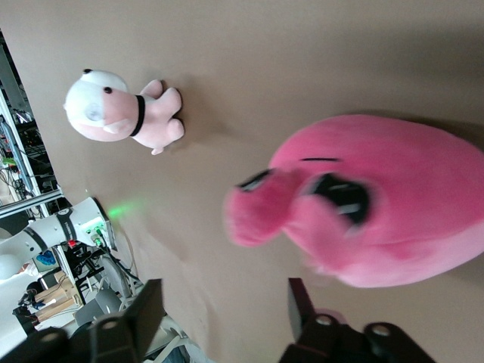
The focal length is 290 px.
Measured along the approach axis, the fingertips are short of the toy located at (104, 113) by 28.8 cm.
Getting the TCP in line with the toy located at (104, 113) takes 19.4 cm to the left and 13.1 cm up.
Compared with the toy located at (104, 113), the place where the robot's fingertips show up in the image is lower.
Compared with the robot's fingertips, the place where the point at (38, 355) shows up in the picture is lower.
